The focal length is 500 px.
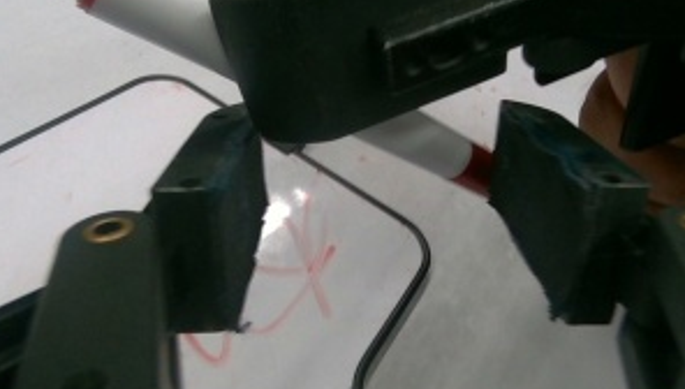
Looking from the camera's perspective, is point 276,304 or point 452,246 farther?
point 452,246

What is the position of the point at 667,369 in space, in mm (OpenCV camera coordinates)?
(46, 24, 70)

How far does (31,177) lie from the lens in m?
0.191

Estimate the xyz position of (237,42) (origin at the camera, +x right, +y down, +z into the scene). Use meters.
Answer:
(-0.014, -0.020, 0.065)

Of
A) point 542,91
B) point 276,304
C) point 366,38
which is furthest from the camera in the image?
point 542,91

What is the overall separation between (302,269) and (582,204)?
126mm

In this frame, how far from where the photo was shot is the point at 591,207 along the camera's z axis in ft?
0.250

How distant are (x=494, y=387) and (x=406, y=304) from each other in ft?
0.137

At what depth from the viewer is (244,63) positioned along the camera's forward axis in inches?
2.63

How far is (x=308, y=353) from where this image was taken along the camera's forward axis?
0.554ft

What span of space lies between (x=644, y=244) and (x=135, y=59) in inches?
9.66

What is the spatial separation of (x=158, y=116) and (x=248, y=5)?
0.593ft

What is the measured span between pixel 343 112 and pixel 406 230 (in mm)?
151

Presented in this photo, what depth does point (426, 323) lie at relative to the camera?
0.626 feet

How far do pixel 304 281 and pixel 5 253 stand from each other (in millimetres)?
100

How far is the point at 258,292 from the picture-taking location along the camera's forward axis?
0.588 ft

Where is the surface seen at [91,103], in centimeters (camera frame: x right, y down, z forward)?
(-11.1, -4.1, 22.2)

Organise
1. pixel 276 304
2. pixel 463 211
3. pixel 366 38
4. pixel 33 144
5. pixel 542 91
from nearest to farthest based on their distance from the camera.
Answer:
pixel 366 38, pixel 276 304, pixel 33 144, pixel 463 211, pixel 542 91

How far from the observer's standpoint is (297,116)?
0.068 m

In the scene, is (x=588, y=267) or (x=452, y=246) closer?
(x=588, y=267)

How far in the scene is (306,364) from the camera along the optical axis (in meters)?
0.166

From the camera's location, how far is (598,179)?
0.077m

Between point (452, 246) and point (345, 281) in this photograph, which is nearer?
point (345, 281)
